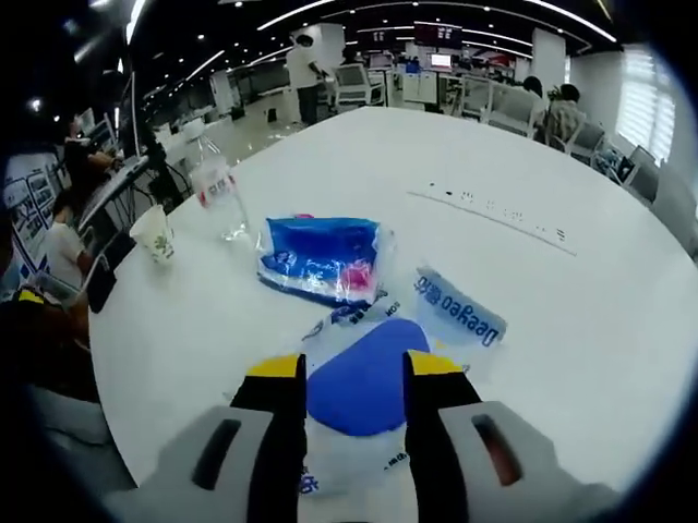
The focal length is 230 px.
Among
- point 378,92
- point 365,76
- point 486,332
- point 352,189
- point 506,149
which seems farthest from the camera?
point 378,92

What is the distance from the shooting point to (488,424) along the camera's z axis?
4.9cm

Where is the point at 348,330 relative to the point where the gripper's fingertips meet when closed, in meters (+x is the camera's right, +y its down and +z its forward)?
(-0.015, 0.004, 0.056)

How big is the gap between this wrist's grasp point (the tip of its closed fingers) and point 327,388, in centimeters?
5.4

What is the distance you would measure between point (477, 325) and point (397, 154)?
381 mm

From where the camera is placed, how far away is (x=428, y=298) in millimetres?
192

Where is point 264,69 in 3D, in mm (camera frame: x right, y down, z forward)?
(-1981, -4266, 3584)

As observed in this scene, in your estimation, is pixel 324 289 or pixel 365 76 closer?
pixel 324 289

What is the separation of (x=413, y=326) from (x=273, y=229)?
17.6 centimetres

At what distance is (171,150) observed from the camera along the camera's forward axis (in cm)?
114.3

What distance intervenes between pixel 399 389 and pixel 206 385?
6.77 inches

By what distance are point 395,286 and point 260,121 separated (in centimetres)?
544.0

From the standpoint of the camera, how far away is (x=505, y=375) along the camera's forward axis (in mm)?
142

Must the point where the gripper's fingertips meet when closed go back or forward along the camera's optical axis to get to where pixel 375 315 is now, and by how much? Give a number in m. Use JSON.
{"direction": "forward", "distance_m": 0.061}

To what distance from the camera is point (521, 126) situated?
1.336 metres

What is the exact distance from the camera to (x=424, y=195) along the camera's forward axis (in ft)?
1.046

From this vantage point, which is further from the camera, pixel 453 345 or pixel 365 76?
pixel 365 76

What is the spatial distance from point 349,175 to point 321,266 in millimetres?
216

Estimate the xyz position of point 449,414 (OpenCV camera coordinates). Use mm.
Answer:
(32, 51, 58)

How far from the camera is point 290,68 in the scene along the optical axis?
2.284 meters

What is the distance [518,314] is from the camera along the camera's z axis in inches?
6.95

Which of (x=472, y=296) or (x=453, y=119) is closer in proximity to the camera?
(x=472, y=296)

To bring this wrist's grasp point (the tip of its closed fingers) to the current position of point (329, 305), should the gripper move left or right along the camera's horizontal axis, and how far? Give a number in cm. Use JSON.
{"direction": "left", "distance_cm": 3.2}

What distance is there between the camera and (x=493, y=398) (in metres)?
0.132

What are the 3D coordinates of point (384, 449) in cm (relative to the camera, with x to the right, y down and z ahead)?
(2.1, 12.8, 11.5)

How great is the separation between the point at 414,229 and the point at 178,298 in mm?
314

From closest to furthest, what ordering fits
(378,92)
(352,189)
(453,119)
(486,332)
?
(486,332) → (352,189) → (453,119) → (378,92)
